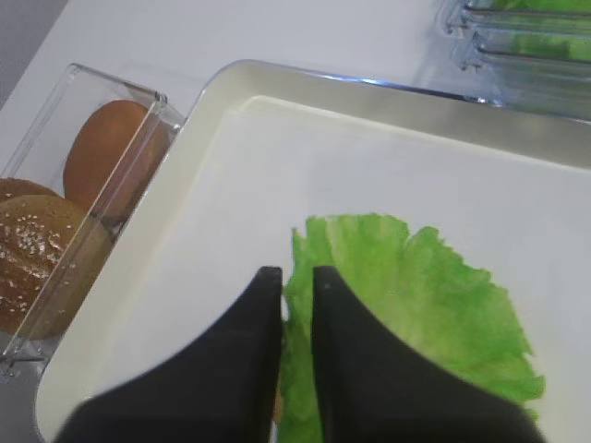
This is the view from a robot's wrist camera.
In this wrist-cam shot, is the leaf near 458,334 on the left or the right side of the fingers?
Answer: Easy: right.
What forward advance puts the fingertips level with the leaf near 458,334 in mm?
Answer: That'd be 26 millimetres.
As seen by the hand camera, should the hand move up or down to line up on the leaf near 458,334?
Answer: It has to go down to point at the leaf near 458,334.
